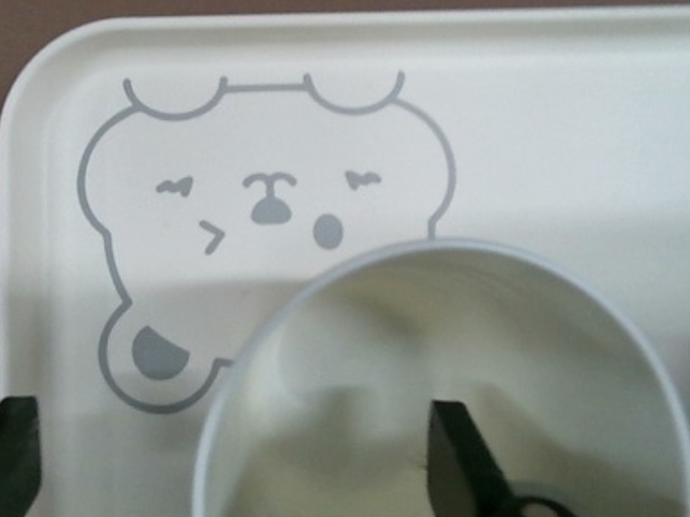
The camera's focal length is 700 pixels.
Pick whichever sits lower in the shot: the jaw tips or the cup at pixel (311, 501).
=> the cup at pixel (311, 501)
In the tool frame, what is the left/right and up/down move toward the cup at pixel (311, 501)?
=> right: 20 mm; down: 22 mm
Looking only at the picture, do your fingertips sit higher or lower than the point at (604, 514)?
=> higher
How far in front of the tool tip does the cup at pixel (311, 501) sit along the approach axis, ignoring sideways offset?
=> about 12 mm
